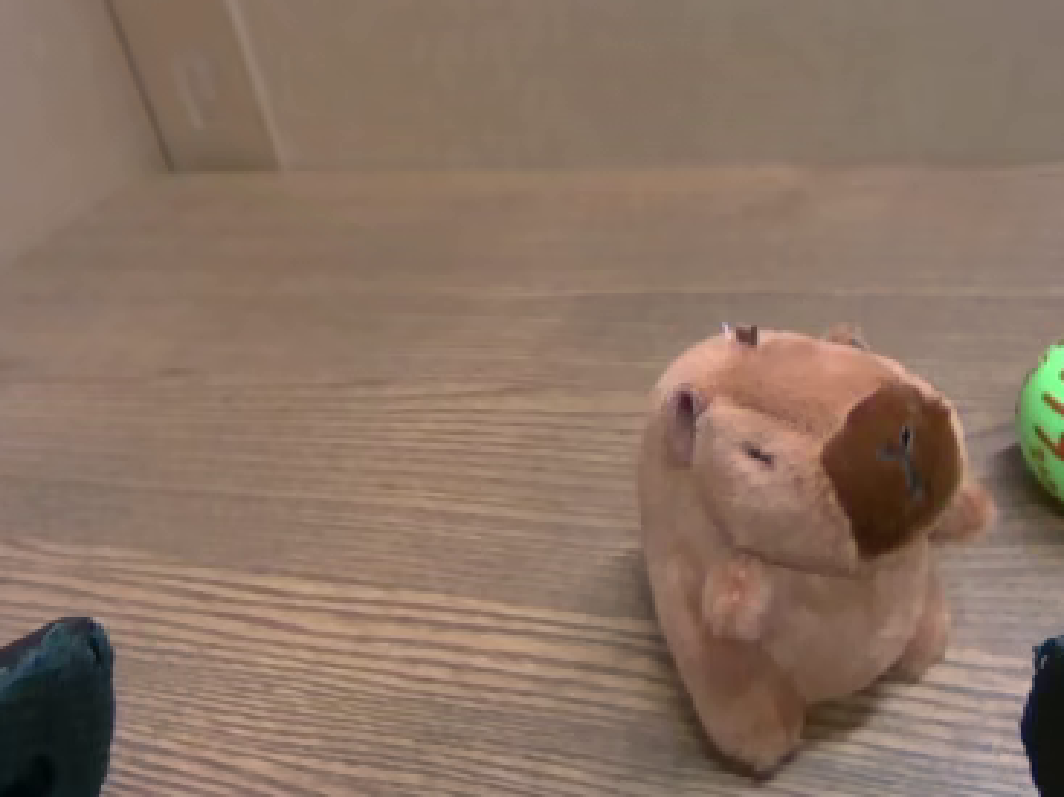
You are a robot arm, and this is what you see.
The brown plush animal at column 798, row 526 appears at a camera distance of 21.5 centimeters.
The real width of the brown plush animal at column 798, row 526 is roughly 9.0 centimeters.
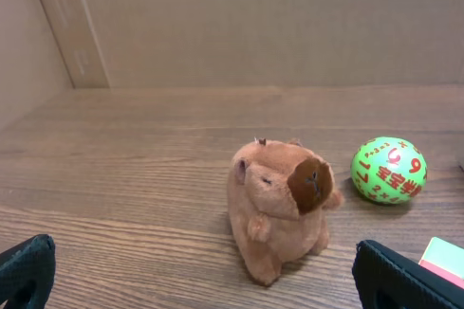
The capybara at column 279, row 206 appears at a camera distance of 21.5 centimeters.
The real width of the capybara at column 279, row 206 is roughly 8.9 centimeters.
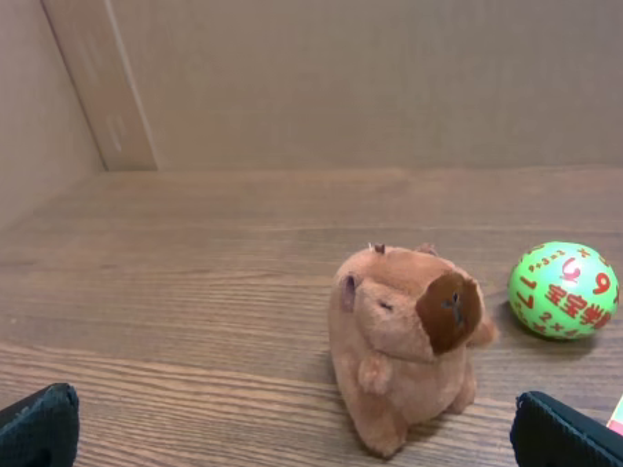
The brown plush animal at column 404, row 342 appears at a camera distance of 21.5 centimeters.
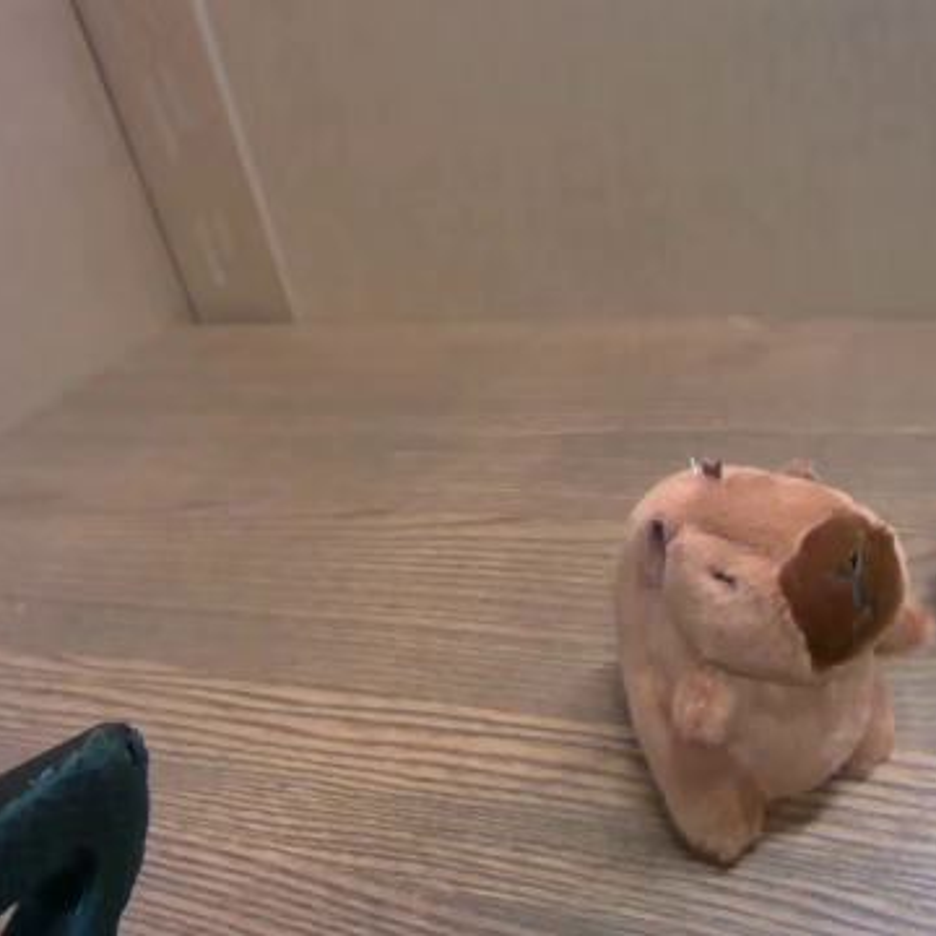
The brown plush animal at column 768, row 646 appears at a camera distance of 21.4 centimeters.
